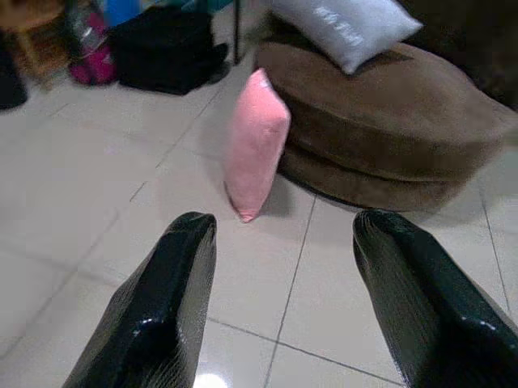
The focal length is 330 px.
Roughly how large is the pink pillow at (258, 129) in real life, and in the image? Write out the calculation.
True size ≈ 37.0 cm
Edges: (236, 210), (271, 85)
Size in the image = √((271 - 236)² + (210 - 85)²) = 130 px
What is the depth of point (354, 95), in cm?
83.3
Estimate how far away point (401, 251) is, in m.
0.073
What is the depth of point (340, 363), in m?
0.737
